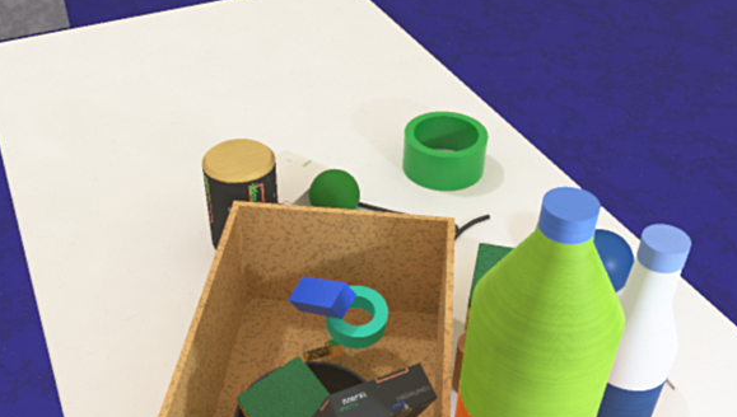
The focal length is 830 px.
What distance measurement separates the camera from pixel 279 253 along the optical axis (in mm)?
782

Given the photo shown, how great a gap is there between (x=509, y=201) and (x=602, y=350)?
0.50 m

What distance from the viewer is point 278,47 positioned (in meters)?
1.24

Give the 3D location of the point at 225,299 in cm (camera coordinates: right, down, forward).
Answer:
(-12.5, 8.0, 72.4)

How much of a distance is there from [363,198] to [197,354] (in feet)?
1.20

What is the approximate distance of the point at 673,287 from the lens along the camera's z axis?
0.57m

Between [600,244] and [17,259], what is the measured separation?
1.77 m

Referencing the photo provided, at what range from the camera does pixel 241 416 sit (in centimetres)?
67.2

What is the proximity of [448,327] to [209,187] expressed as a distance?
1.005 ft

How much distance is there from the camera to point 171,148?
40.61 inches

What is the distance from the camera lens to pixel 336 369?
0.71 m

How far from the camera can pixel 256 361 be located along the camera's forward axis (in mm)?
757

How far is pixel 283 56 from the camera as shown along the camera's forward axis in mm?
1222

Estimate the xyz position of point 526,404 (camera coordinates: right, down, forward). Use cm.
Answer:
(9.2, 11.5, 48.9)

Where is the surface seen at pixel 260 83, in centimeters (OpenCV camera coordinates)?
(-15.1, -17.5, 116.0)

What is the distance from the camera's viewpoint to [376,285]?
796 millimetres
